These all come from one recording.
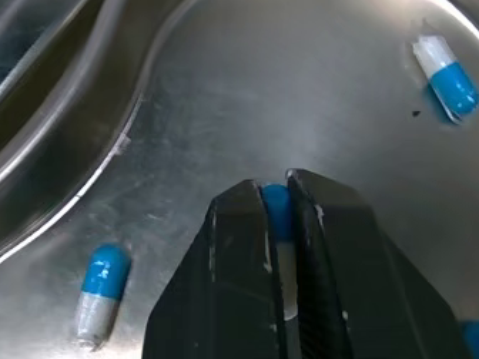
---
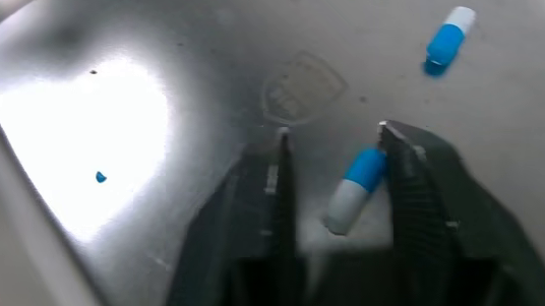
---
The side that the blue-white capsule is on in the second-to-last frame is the right.
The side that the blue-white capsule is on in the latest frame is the right.
